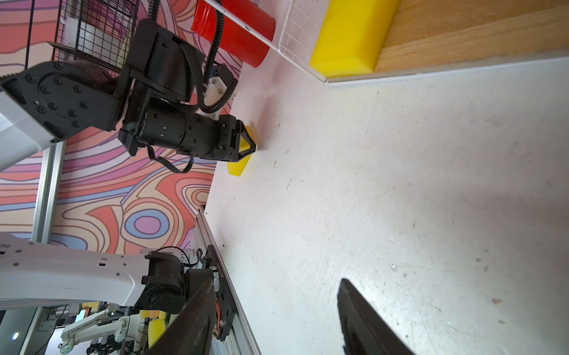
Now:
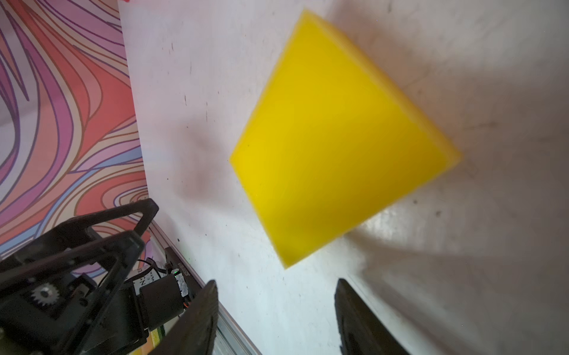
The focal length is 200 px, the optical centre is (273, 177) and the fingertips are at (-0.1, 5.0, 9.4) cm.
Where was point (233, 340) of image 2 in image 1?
[243, 340]
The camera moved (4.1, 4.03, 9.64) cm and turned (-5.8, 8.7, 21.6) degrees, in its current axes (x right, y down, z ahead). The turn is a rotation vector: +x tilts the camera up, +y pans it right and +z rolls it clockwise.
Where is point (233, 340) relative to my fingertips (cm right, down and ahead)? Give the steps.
Same point in image 1: (243, 340)
Lens distortion: small, but non-square pixels can throw off triangulation
Estimated depth ≈ 23.6 cm
Right of the camera ≈ -4.7 cm
Down from the camera ≈ 18.1 cm
From the fingertips = (right, down, depth) - fingertips = (-4.7, 18.1, 23.6) - (-0.1, 5.0, 9.4) = (-4.6, 13.1, 14.2) cm
Would the fingertips close on that exact spot? no
